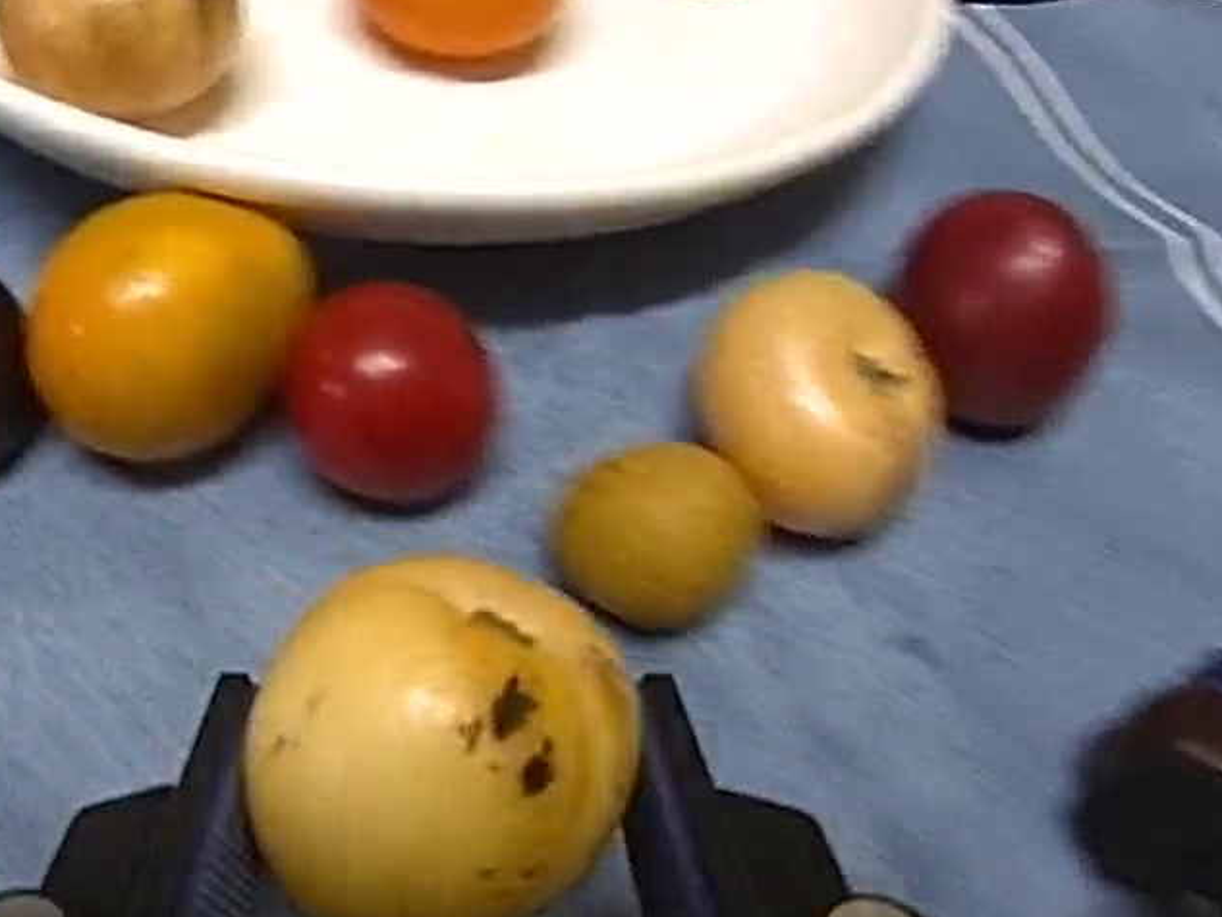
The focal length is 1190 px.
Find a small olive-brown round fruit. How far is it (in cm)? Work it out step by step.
Pixel: (659, 531)
Endpoints: (590, 467), (723, 601)
Size in the image = √((723 − 590)² + (601 − 467)²) = 189 px
True size ≈ 2.6 cm
Distance from the camera = focal length × true size ÷ size in the image = 1190 × 2.6 ÷ 189 = 16.4 cm
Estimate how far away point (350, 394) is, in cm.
15.8
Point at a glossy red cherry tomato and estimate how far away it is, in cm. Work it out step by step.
Pixel: (387, 390)
Endpoints: (360, 502), (421, 289)
Size in the image = √((421 − 360)² + (502 − 289)²) = 222 px
True size ≈ 3.1 cm
Distance from the camera = focal length × true size ÷ size in the image = 1190 × 3.1 ÷ 222 = 16.6 cm
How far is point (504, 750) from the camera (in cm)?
9.2
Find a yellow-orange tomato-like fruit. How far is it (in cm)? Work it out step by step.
Pixel: (168, 350)
Endpoints: (108, 458), (215, 198)
Size in the image = √((215 − 108)² + (458 − 198)²) = 281 px
True size ≈ 3.9 cm
Distance from the camera = focal length × true size ÷ size in the image = 1190 × 3.9 ÷ 281 = 16.5 cm
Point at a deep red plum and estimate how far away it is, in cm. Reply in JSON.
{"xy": [999, 313], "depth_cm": 18.0}
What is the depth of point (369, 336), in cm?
16.0
